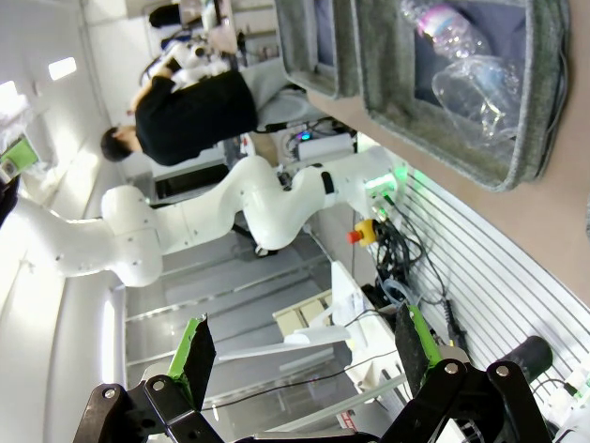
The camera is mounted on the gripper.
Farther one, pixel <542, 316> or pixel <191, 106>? pixel <191, 106>
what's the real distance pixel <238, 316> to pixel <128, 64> about 4.33 m
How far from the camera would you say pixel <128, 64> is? about 4.74 m
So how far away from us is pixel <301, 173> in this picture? about 0.84 m
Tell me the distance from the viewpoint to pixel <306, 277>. about 3.86 m
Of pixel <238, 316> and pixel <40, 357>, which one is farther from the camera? pixel <238, 316>
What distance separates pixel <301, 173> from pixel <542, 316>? about 0.63 m
